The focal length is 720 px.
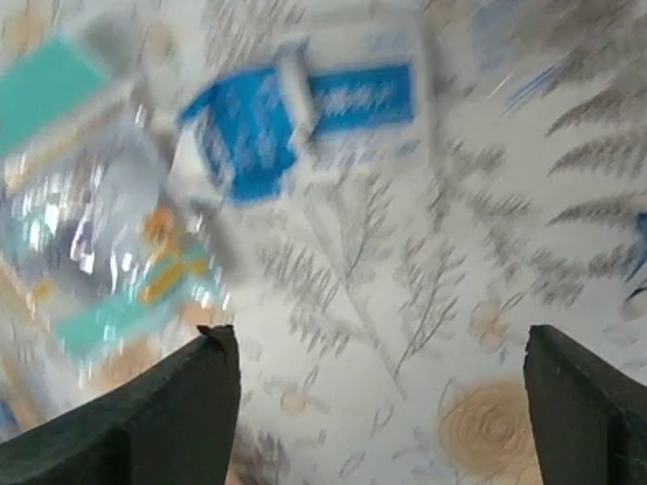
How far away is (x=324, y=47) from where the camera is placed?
0.220m

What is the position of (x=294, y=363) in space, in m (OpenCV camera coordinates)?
(-0.010, 0.044, 0.260)

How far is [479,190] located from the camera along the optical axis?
0.771ft

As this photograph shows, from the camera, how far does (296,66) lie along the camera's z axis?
21.8 centimetres

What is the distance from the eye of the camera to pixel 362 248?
245 millimetres

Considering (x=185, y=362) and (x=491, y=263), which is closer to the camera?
(x=185, y=362)

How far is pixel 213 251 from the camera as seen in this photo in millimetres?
249

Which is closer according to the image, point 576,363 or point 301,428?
point 576,363

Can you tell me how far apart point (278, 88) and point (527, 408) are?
0.146 meters

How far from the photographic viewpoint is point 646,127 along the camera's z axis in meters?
0.224

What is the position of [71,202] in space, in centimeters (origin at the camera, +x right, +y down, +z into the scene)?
(-7.8, -1.3, 23.1)

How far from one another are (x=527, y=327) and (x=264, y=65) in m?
0.127

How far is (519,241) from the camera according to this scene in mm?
239

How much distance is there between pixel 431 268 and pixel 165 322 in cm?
9.4

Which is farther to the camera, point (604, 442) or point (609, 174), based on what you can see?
point (609, 174)

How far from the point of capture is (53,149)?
9.14 inches

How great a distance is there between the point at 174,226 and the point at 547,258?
4.91 inches

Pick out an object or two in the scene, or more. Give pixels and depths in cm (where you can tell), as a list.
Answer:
- blue-and-white sachet (302, 114): 22.0 cm
- clear bag (91, 220)
